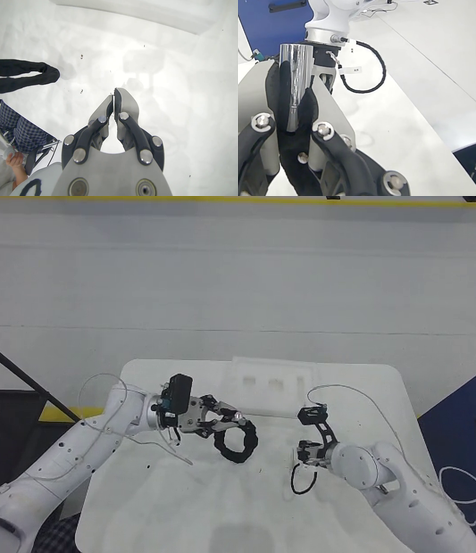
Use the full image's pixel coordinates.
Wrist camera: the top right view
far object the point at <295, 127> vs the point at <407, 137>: point at <407, 137>
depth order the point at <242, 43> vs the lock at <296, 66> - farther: point at <242, 43>
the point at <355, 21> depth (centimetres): 229.5
